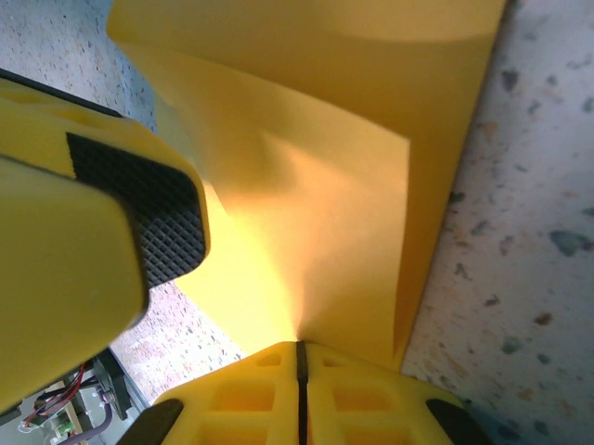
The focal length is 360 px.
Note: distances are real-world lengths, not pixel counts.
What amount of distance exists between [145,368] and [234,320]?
0.161m

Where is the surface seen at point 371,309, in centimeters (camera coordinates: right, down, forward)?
(1.4, 1.6, 7.2)

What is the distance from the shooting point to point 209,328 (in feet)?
0.448

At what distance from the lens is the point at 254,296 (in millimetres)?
102

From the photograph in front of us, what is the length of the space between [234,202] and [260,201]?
11 mm

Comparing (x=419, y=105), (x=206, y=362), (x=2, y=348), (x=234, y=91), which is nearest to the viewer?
(x=2, y=348)

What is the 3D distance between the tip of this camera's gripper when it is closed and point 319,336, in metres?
0.011

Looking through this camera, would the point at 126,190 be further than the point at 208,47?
No

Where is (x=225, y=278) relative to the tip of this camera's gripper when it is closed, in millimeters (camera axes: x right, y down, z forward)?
(-24, -19, 19)

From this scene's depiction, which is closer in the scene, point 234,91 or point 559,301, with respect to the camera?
point 559,301

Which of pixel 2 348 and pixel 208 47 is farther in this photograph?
pixel 208 47

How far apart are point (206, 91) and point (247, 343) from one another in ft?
0.251

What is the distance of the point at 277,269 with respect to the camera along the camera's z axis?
0.090 m

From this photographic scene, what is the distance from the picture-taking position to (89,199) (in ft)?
0.116

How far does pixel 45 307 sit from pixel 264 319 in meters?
0.073

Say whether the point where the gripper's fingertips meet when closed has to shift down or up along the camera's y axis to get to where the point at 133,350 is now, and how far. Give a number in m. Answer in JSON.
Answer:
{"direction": "down", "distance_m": 0.052}

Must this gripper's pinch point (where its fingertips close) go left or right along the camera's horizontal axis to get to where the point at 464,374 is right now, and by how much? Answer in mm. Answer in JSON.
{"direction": "right", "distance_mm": 27}

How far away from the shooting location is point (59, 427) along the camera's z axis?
1972mm

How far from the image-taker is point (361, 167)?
6.2 centimetres

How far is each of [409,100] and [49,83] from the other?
0.700ft

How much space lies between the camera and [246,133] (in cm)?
8.0

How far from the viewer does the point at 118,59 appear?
0.398 ft

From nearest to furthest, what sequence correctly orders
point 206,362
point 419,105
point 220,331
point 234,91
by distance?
point 419,105
point 234,91
point 220,331
point 206,362

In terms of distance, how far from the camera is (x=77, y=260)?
0.035 metres

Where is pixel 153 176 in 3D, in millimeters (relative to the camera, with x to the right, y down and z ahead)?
(-22, -7, 54)

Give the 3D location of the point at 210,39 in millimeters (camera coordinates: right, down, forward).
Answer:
(-19, -41, 79)

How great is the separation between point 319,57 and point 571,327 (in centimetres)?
5.5
